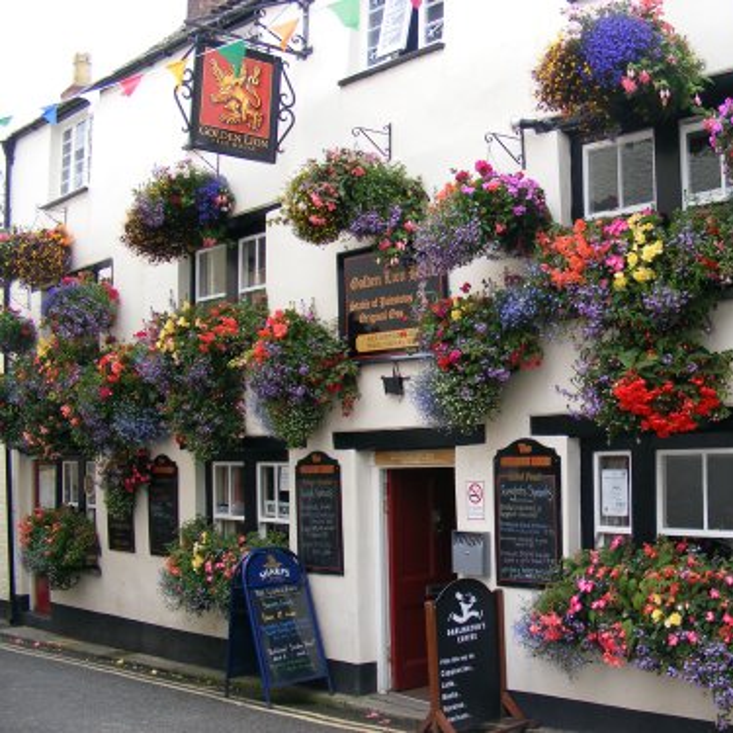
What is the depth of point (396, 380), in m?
10.305
